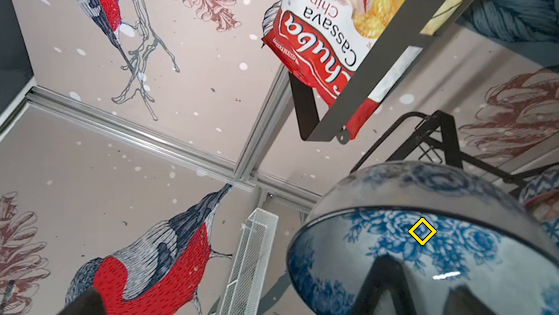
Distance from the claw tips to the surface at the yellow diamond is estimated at 13.0cm.
